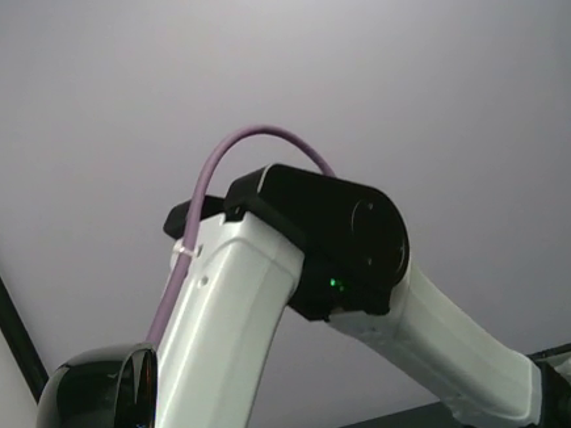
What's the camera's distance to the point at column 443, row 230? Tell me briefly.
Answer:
Estimated at 81.2 cm.
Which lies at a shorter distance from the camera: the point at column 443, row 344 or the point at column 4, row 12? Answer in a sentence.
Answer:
That would be the point at column 443, row 344.
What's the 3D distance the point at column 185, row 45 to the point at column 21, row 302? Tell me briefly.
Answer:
approx 54.6 cm
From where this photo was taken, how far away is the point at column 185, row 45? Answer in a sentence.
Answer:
It's 82.5 cm away.
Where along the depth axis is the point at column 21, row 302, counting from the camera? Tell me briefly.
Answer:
Looks like 97.8 cm.
